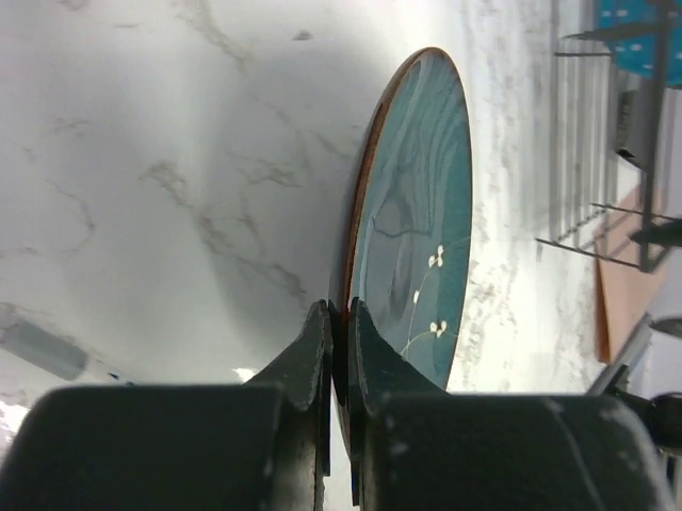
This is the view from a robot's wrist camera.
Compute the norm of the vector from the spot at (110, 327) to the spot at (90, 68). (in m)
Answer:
That's roughly 0.111 m.
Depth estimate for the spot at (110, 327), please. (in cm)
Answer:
Estimated at 18.9 cm.
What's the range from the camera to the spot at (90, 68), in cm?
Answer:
17.0 cm from the camera.
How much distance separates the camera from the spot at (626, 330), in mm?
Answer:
I'd estimate 709 mm.
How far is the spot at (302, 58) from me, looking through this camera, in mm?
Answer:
Somewhere near 236 mm.
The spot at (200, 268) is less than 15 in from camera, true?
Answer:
yep
